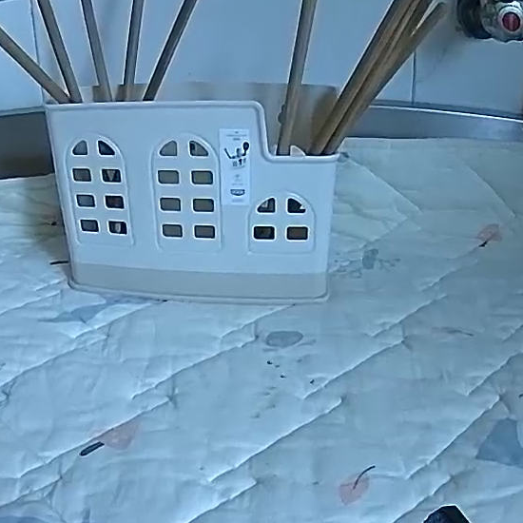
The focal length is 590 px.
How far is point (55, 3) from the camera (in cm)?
44.1
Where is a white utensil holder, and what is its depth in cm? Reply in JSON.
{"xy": [178, 198], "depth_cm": 37.8}
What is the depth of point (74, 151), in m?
0.376
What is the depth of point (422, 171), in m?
0.452
